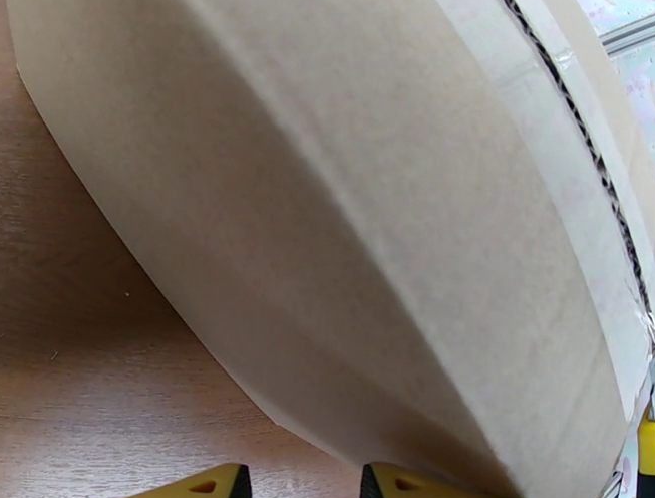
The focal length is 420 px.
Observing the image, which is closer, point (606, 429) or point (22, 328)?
point (606, 429)

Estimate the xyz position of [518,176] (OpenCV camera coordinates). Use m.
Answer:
(0.031, -0.012, 0.062)

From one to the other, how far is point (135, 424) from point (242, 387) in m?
0.054

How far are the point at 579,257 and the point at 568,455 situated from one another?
0.040m

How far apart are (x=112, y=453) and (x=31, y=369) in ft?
0.173

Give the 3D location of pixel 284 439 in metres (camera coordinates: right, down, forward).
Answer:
(-0.022, 0.097, 0.201)

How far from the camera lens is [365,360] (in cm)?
6.7

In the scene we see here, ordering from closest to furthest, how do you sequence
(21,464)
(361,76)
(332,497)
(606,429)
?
1. (361,76)
2. (606,429)
3. (21,464)
4. (332,497)

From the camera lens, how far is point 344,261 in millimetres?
53

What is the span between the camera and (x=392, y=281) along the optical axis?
49 millimetres

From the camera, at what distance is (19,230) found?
150mm

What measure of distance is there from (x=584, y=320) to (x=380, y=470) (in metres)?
0.052

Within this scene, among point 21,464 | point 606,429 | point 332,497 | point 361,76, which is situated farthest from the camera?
point 332,497

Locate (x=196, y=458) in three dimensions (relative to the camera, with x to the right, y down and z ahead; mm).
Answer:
(-62, 99, 176)

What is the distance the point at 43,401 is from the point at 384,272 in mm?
174

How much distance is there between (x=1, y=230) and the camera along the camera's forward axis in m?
0.145

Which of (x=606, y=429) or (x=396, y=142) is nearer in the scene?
(x=396, y=142)

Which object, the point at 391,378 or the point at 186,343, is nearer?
the point at 391,378

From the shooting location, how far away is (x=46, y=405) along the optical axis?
14.4cm

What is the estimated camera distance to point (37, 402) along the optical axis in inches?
5.60

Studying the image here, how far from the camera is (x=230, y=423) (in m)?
0.189

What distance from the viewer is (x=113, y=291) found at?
0.170 m
